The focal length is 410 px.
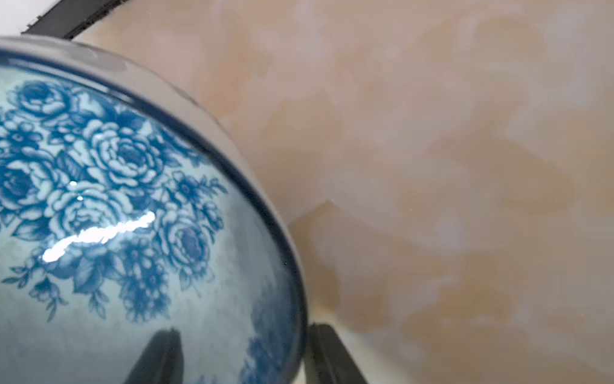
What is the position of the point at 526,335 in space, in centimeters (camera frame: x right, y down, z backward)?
(4.1, 2.5, -9.2)

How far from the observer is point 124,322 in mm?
117

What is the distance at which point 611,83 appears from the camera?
8.2 cm

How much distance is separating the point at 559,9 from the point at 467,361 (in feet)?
0.227

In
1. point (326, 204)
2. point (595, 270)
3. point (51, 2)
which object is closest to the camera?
point (595, 270)

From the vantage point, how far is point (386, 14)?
0.325ft

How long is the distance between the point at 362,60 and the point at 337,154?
0.076 ft

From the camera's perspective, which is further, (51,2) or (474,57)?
(51,2)

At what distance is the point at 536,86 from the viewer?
8.7 cm

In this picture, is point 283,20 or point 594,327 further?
point 283,20

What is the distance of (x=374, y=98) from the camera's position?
102 mm

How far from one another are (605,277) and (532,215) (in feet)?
0.046

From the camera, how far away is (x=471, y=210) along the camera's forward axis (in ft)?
0.309

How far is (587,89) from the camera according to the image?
0.084m

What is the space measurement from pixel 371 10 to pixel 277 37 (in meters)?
0.028

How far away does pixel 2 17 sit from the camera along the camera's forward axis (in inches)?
7.73

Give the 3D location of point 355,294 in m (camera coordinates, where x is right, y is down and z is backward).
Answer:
(0.011, 0.022, -0.107)

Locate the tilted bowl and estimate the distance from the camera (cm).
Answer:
[5, 211], 10.3 cm
